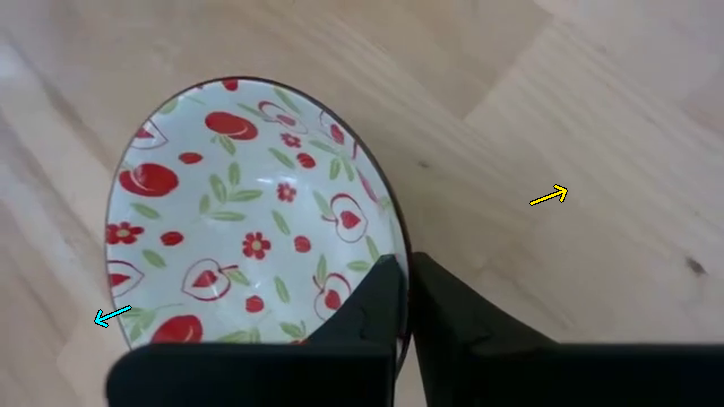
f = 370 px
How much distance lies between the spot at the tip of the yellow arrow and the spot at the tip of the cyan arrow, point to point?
Approx. 273 millimetres.
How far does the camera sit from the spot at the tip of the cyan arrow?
Approx. 229 millimetres.
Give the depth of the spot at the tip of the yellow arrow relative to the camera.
Approx. 132 millimetres.
